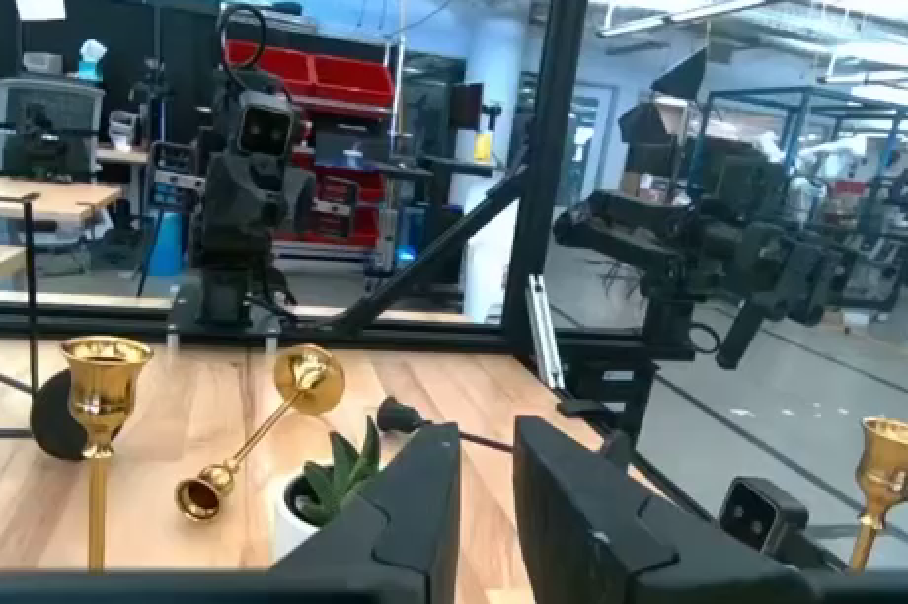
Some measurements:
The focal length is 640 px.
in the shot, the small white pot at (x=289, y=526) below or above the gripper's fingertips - Below.
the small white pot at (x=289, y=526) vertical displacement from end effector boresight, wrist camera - 0.137 metres down.
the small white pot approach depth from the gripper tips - 0.163 metres.
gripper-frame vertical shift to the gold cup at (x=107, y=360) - 0.036 metres down.
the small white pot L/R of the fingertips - Left.
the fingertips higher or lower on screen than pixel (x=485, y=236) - Lower.
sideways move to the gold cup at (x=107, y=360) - 0.134 metres to the left.
